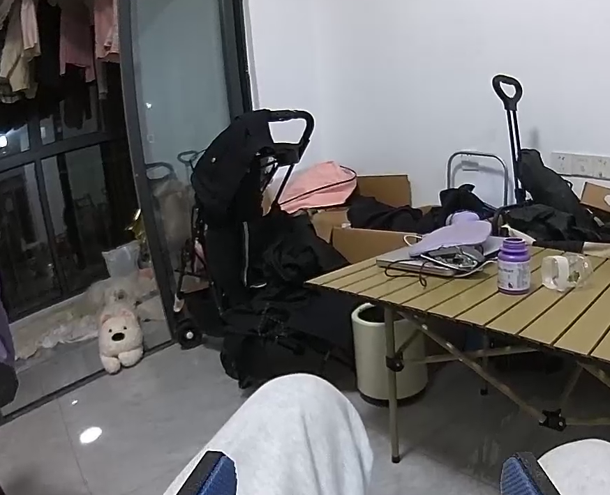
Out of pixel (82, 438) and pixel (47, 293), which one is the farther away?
Pixel (47, 293)
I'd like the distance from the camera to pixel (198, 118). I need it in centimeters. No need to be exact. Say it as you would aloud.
Two hundred sixteen centimetres
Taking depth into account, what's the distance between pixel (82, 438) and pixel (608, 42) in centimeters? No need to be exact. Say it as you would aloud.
Two hundred thirty-seven centimetres
